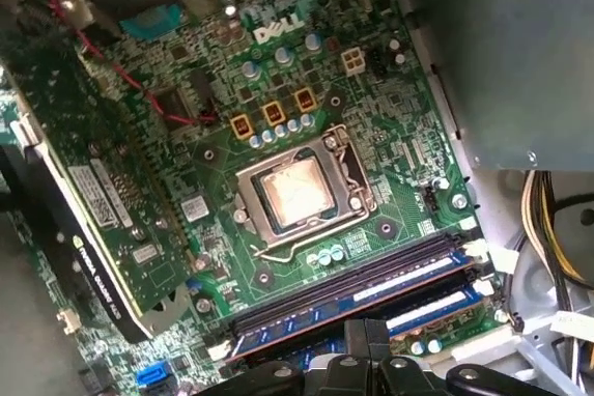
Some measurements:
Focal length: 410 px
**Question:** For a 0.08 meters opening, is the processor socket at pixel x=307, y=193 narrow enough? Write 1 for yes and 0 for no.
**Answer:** 1

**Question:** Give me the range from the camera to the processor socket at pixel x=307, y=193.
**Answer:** about 0.223 meters

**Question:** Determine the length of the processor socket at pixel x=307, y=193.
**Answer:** about 0.073 meters

